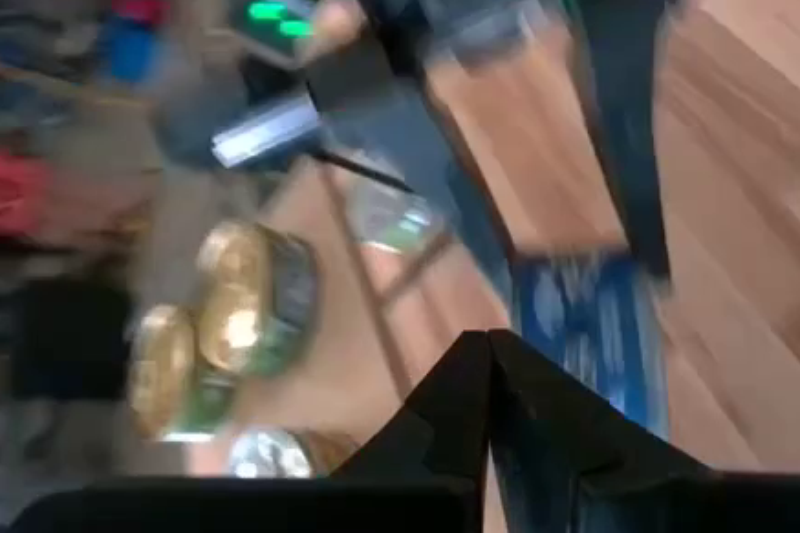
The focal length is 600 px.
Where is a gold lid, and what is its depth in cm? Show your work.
Position in the image: (163, 345)
Edges: (152, 436), (170, 307)
Size in pixels = √((170 − 152)² + (436 − 307)²) = 130 px
Physical size ≈ 8.0 cm
Distance = focal length × physical size / size in pixels = 600 × 8.0 / 130 = 36.9 cm
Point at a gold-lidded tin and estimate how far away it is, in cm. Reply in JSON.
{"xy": [257, 262], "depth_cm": 30.5}
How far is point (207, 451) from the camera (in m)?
0.37
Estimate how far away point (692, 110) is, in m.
0.34
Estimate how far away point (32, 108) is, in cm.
374.7
